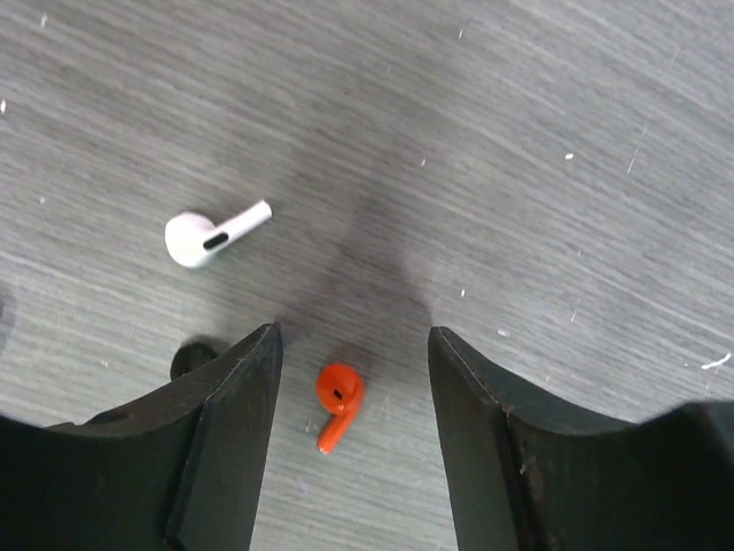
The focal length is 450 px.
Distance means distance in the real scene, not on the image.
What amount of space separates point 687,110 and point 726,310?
0.076 metres

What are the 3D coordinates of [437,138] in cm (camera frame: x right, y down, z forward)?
(2.5, -4.6, 14.4)

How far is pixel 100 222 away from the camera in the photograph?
0.139 metres

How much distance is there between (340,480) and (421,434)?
34 mm

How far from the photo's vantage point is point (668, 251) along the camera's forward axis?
161mm

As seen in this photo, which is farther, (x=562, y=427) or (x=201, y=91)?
(x=201, y=91)

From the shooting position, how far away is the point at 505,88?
143mm

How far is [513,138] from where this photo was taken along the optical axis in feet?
0.482

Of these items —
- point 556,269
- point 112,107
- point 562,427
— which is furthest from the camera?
point 556,269

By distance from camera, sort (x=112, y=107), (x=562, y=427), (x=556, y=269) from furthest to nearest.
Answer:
(x=556, y=269) → (x=112, y=107) → (x=562, y=427)

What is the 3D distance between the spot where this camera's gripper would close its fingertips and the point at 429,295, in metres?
0.029

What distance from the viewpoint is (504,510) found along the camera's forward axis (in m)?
0.070

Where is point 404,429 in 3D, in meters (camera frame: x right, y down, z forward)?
(0.016, 0.054, 0.164)

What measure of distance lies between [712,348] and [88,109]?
232 mm

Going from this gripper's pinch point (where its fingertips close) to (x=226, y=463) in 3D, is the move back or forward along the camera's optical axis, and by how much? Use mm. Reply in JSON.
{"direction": "back", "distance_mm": 59}

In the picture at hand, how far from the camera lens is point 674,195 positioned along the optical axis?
157 mm

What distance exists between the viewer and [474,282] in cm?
15.6

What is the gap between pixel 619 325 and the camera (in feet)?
0.541

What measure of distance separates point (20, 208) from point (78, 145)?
2.7 cm

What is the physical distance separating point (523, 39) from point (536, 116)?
0.94 inches

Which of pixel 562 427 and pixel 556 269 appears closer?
pixel 562 427

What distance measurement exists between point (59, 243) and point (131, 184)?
0.097 feet

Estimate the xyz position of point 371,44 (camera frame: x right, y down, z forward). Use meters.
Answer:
(0.003, -0.072, 0.137)

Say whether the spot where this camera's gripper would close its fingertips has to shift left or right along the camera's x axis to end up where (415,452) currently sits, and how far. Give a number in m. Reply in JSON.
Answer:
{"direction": "right", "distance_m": 0.023}

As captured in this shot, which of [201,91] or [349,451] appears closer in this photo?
[201,91]

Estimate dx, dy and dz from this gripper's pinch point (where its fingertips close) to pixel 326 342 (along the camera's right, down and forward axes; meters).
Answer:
(-0.010, 0.003, 0.005)

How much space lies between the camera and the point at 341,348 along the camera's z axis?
0.155 m
